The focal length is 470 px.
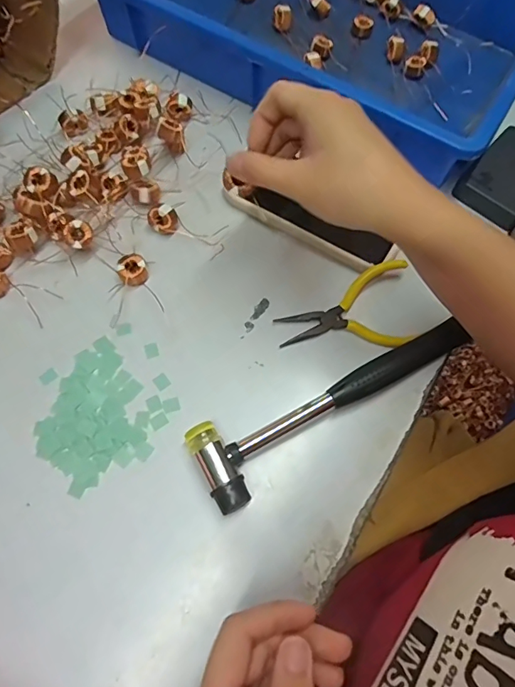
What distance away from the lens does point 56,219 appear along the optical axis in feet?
1.270

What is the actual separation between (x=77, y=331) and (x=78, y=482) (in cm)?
11.3

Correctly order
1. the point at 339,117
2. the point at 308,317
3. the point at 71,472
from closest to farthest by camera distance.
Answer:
the point at 339,117
the point at 71,472
the point at 308,317

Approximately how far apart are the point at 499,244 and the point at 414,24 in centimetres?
38.5

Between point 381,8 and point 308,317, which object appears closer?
point 308,317

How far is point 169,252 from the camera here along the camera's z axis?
1.312 ft

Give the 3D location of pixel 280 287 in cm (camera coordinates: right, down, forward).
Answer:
(1.9, -4.9, 39.7)

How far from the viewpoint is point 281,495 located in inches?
13.04

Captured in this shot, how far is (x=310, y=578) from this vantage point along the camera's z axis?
0.317 meters

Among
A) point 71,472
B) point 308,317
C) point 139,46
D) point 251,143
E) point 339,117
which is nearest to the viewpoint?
point 339,117

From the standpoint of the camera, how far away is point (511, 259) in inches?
10.78

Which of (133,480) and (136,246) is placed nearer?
(133,480)

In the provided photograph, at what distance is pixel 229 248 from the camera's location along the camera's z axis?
40.9 centimetres

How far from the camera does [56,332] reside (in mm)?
371

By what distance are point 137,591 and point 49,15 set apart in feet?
1.605

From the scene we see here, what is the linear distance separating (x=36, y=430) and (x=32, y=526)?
0.063 m

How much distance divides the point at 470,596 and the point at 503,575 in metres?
0.018

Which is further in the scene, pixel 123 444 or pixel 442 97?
pixel 442 97

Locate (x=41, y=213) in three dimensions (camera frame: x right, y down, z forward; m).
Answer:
(-0.176, -0.107, 0.381)

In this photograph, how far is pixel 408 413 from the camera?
14.19 inches

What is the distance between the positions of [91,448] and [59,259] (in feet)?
0.528

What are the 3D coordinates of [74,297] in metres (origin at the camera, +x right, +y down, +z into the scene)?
(-0.147, -0.038, 0.381)

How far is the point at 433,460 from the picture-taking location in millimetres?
466
